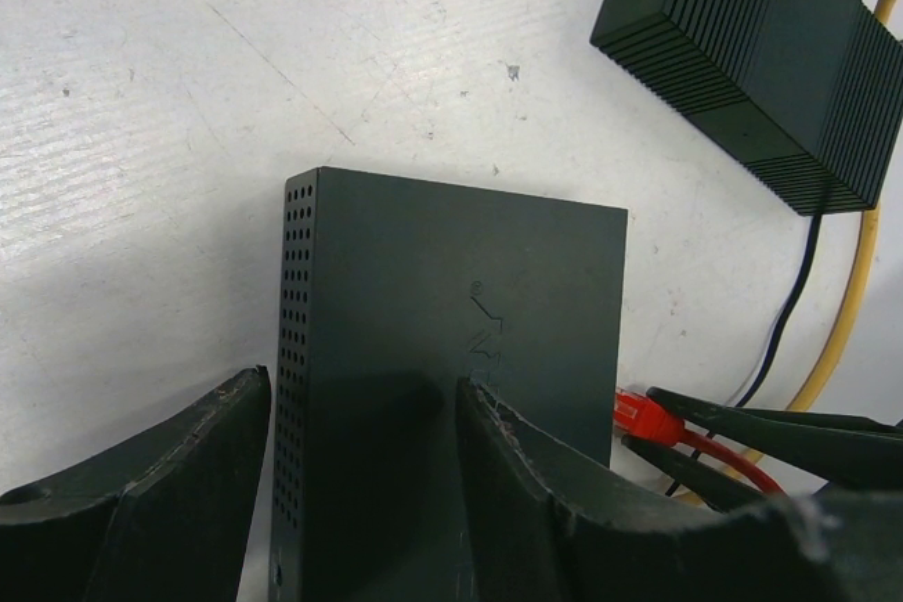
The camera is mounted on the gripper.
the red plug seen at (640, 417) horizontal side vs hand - Right.
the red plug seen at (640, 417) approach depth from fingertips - 0.02 m.
